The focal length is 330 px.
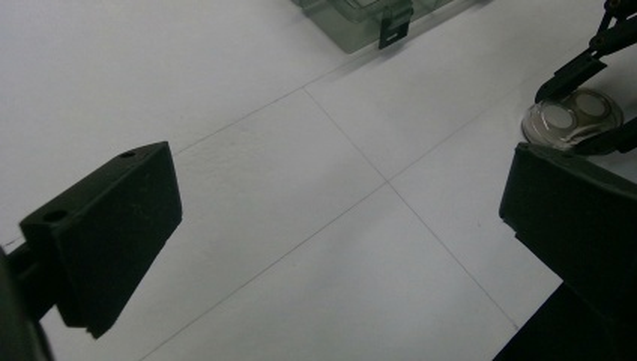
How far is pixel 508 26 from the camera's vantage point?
0.914 ft

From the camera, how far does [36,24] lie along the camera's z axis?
0.794ft

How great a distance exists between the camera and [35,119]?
206 mm

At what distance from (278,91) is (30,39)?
0.607ft

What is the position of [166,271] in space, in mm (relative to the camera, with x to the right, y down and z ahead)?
(-80, 49, 172)

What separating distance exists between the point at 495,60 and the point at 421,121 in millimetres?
93

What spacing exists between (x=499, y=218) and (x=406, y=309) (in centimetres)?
8.3

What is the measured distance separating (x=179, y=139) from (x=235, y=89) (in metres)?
0.053

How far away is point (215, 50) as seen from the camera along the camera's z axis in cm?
24.5

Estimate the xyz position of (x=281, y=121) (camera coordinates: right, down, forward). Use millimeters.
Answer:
(-24, -40, 221)

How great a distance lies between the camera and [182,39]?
0.247 metres

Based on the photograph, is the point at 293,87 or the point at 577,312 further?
the point at 293,87

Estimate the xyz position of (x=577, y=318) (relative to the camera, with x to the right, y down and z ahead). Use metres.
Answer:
(0.143, 0.076, 0.177)

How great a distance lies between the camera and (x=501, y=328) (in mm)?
173

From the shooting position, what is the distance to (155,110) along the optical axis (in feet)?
0.712

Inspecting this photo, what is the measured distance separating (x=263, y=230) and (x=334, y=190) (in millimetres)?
49

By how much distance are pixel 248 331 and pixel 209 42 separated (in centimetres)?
20.5

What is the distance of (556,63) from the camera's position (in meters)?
0.264

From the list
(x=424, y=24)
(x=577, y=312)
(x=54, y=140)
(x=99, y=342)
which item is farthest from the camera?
(x=424, y=24)

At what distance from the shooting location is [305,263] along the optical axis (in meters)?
0.180

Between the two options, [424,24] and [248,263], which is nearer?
[248,263]

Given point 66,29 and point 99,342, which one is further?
point 66,29

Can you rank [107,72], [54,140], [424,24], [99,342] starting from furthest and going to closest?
[424,24]
[107,72]
[54,140]
[99,342]
